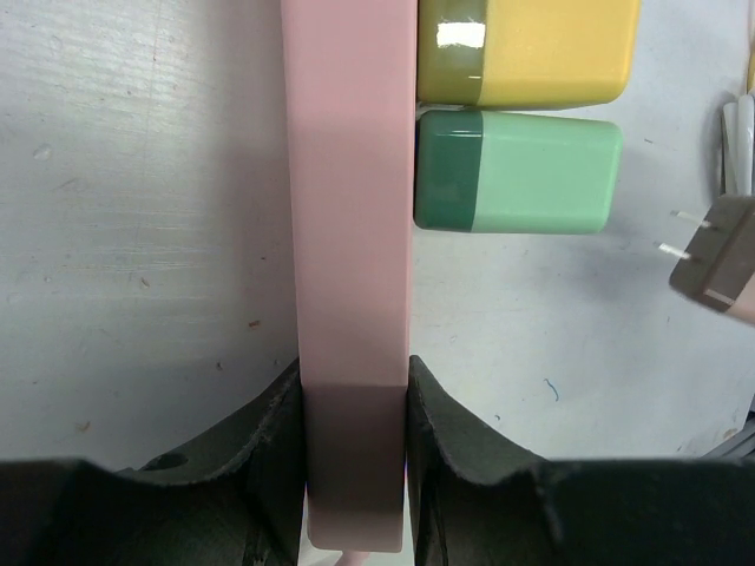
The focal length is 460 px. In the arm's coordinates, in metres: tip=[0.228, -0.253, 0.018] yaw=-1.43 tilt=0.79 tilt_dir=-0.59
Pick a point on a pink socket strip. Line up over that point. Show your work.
Pink socket strip: at (349, 47)
Where the gripper would land: (340, 349)
Error right in the picture ≈ -0.020 m
Error up in the picture ≈ 0.085 m
Picture right, in the arm's axes = (cos(yaw), sin(yaw)) = (cos(-1.43), sin(-1.43)) = (0.140, -0.990)
Picture up, in the arm's axes = (-sin(yaw), cos(yaw)) = (0.990, 0.140)
Move = error right * picture right + error up * picture up = -0.020 * (0.140, -0.990) + 0.085 * (0.990, 0.140) = (0.081, 0.032) m
New position = tip + move = (0.228, -0.253) + (0.081, 0.032) = (0.309, -0.221) m
Distance to move = sqrt(0.081^2 + 0.032^2) = 0.087 m
Lined up before the move (within 0.02 m)? 0.087 >= 0.02, so no
